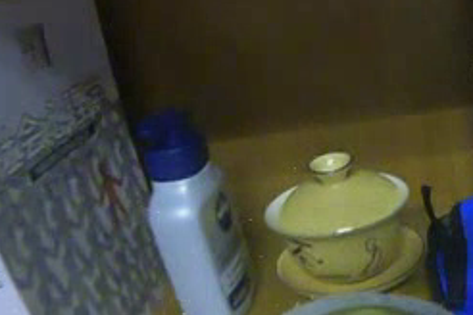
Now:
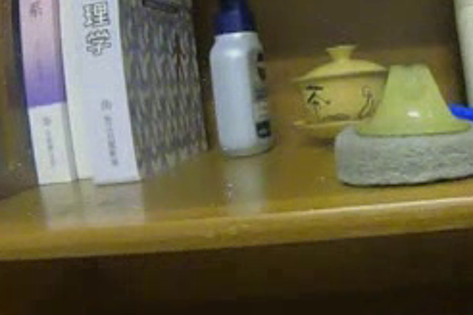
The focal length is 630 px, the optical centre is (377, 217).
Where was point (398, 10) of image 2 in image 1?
[409, 61]
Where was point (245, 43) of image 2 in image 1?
[195, 193]
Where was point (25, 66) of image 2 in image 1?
out of view
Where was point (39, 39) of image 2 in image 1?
out of view
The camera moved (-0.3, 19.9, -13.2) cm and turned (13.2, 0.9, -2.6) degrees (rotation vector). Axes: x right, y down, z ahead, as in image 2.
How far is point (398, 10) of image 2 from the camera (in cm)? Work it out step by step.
In image 1: (409, 61)
Lens distortion: too large to triangulate
Depth by eye ≈ 55.2 cm
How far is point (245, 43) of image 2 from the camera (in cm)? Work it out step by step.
In image 1: (195, 193)
Lens distortion: too large to triangulate
Depth by eye ≈ 43.2 cm
